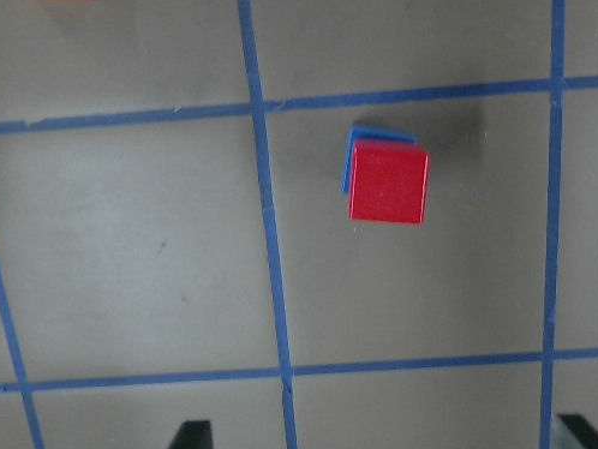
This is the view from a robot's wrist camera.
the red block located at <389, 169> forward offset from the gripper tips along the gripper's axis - 212 mm.
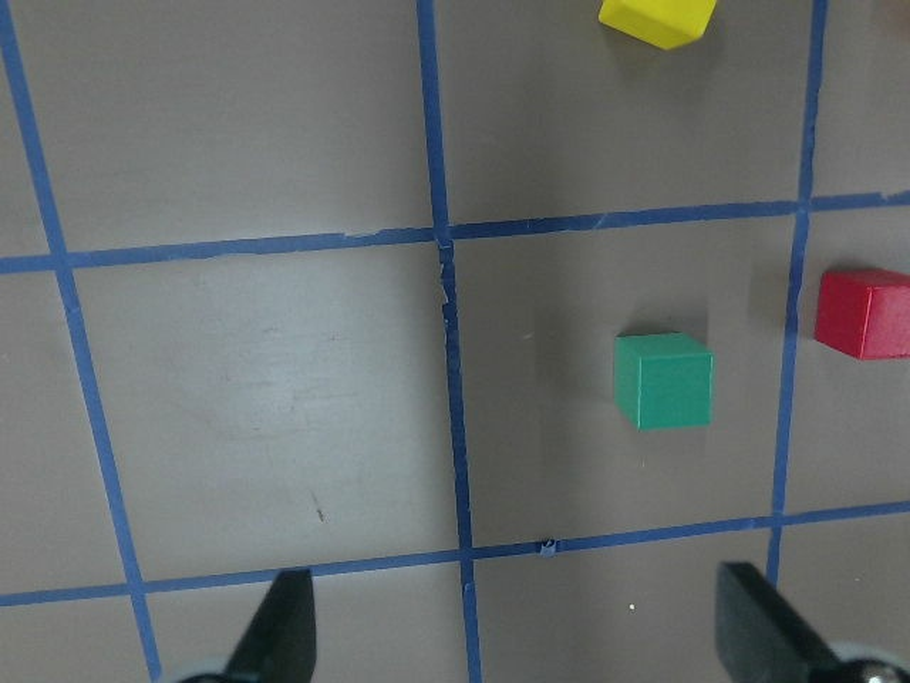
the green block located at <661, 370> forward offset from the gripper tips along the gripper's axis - 253 mm.
